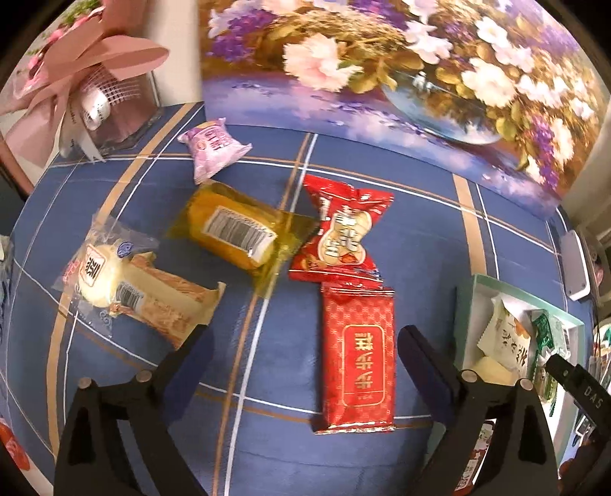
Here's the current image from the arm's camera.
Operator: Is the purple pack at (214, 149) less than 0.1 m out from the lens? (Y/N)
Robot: N.
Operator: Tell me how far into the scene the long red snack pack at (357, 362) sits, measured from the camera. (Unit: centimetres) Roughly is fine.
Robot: 15
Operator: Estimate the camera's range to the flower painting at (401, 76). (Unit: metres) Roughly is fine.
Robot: 0.18
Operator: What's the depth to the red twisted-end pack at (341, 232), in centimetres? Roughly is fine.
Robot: 16
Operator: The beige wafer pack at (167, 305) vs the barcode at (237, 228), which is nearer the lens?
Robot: beige wafer pack
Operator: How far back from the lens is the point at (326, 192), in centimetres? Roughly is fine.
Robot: 17
